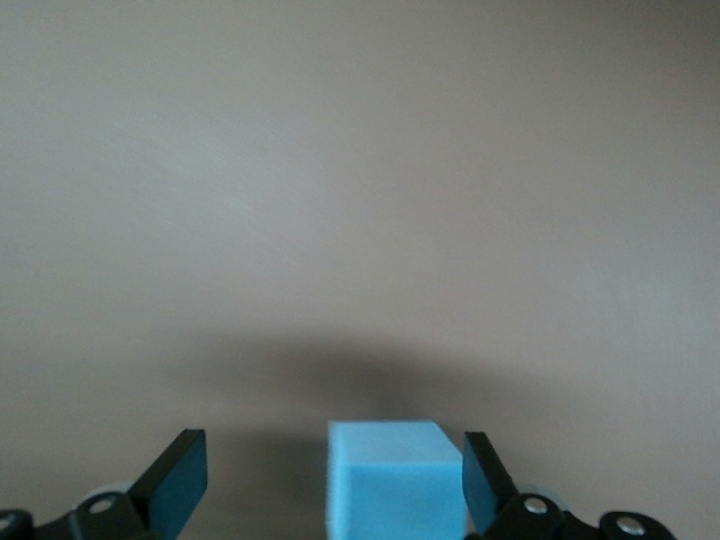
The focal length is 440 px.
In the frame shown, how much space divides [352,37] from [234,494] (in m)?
0.273

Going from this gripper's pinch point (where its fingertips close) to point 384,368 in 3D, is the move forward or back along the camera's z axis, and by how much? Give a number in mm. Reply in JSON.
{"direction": "forward", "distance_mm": 96}

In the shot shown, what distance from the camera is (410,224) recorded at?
0.259 m

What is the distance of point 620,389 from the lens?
283 millimetres

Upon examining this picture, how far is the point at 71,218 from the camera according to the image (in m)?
0.231

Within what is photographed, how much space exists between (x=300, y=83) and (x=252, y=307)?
0.131 m

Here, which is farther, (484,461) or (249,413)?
(249,413)

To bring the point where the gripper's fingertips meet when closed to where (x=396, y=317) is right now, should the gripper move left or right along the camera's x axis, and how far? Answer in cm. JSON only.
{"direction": "right", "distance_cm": 3.0}

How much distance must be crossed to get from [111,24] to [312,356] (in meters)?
0.211

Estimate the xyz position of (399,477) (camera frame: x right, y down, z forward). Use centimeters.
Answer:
(1.3, 7.4, 15.8)

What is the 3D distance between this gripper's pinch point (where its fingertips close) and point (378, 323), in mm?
102

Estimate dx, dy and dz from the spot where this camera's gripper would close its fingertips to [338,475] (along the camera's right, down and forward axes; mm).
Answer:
(1, 14, 1)

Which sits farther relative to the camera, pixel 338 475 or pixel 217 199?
pixel 217 199

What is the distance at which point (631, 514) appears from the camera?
97 millimetres

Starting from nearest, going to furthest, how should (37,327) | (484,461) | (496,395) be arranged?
(484,461)
(37,327)
(496,395)

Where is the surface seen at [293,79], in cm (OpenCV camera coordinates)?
(-4.0, -11.1, 24.7)

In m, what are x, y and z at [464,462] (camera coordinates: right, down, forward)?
(0.034, 0.064, 0.148)

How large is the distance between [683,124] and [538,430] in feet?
0.724

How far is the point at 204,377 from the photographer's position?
242 millimetres

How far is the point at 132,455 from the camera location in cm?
23.6

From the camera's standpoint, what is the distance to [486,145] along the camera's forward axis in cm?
26.4

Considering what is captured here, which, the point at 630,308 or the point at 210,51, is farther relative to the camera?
the point at 630,308

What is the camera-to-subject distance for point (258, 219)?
24.7 centimetres

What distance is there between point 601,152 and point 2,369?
1.202 ft

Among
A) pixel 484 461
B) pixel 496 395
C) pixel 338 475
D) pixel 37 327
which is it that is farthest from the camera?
pixel 496 395

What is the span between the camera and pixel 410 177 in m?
0.258

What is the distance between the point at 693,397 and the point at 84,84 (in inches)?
16.43
